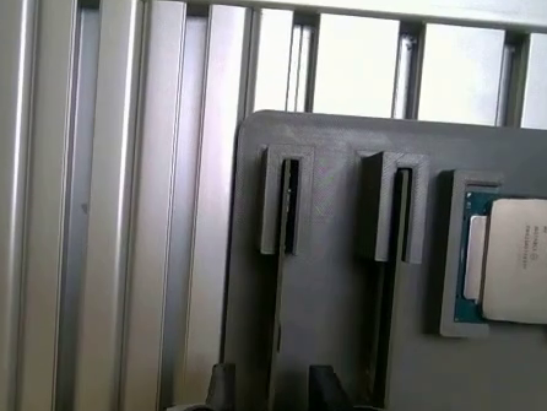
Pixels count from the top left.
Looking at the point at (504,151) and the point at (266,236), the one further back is the point at (504,151).
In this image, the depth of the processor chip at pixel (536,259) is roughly 168 mm.
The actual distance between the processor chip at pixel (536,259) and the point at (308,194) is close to 82 mm.
